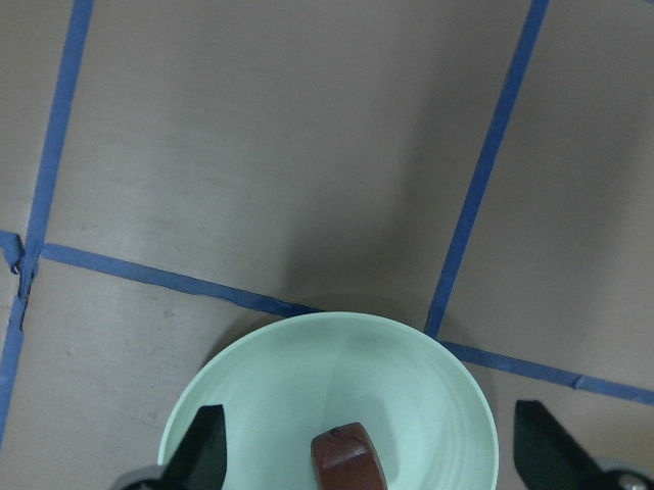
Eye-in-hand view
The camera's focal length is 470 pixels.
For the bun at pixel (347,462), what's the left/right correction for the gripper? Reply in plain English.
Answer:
Something like 3 millimetres left.
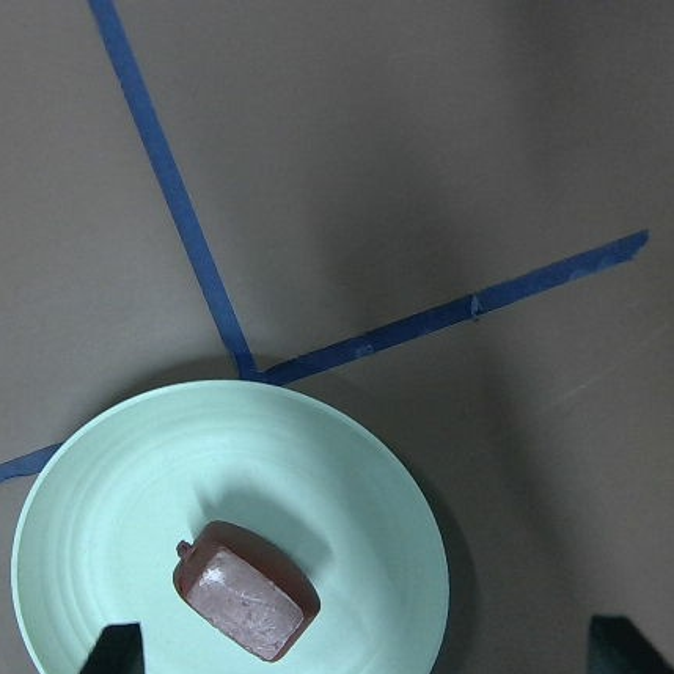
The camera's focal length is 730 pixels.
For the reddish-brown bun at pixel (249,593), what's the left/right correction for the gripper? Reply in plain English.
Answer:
Something like 37 millimetres left.
